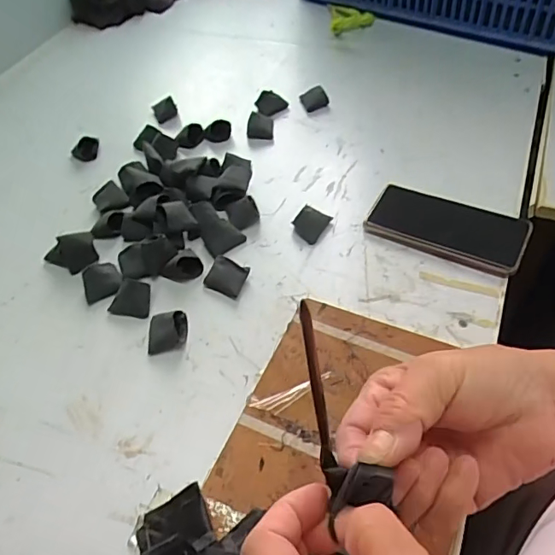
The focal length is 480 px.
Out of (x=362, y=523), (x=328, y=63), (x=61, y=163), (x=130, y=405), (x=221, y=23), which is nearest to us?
(x=362, y=523)

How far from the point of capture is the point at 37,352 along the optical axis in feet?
1.58

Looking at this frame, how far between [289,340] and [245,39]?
603mm

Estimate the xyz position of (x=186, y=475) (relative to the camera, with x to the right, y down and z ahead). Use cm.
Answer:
(-7.3, 15.9, 38.9)

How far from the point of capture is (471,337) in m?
0.45

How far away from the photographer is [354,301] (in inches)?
18.97

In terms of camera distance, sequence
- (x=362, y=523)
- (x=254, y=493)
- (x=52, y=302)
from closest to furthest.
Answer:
(x=362, y=523) < (x=254, y=493) < (x=52, y=302)

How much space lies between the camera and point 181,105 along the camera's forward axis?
2.373 ft

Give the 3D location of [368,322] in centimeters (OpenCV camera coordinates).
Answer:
(8.5, 4.2, 45.2)

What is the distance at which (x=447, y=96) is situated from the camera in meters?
0.70

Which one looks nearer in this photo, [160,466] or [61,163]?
[160,466]

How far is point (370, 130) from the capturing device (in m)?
0.66

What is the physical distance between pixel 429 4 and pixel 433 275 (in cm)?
52.1

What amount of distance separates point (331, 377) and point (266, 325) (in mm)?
88

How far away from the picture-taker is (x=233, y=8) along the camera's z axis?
2.892ft

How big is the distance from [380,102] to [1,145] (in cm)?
56.7

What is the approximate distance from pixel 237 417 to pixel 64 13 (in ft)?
3.43

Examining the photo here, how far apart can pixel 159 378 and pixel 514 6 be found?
719 mm

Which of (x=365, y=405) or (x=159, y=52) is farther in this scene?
(x=159, y=52)

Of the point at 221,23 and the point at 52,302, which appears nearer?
the point at 52,302

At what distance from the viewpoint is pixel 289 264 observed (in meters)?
0.52

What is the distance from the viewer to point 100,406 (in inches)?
17.16

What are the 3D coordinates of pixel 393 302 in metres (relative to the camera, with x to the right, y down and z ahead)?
(0.114, 0.025, 0.478)
